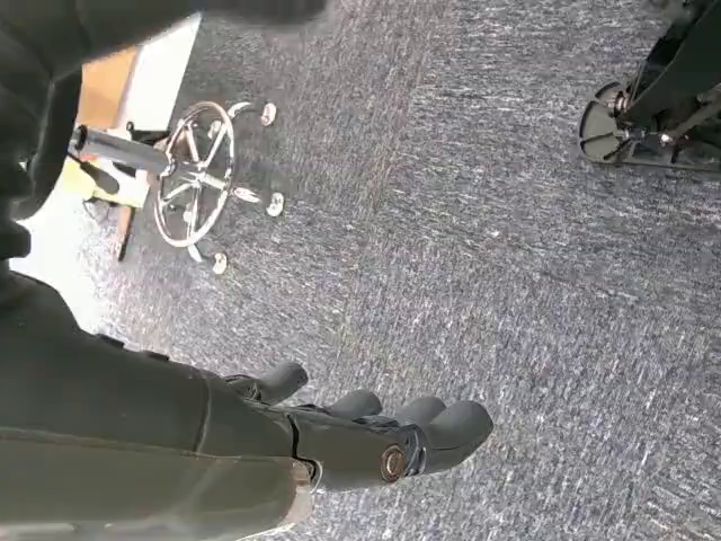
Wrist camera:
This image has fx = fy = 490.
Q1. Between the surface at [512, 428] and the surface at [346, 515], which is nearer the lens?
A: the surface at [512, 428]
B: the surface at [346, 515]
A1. A: the surface at [512, 428]

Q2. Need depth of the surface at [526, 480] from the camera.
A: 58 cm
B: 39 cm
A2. A: 58 cm

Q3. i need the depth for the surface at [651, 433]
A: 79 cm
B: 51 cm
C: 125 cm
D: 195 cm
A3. B: 51 cm

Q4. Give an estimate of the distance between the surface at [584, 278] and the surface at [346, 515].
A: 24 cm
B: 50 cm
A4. B: 50 cm

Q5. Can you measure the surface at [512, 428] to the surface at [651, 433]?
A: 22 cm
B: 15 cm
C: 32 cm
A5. B: 15 cm

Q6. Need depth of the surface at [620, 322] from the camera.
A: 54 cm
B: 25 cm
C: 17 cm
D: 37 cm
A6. A: 54 cm

